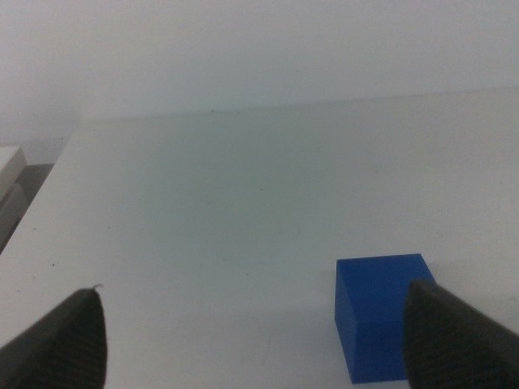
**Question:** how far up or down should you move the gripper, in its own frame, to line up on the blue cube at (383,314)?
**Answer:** A correction of 82 mm down.

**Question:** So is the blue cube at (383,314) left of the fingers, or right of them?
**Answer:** Confirmed: right.

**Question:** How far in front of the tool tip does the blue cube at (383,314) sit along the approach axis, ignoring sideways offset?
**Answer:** Estimated 114 mm.

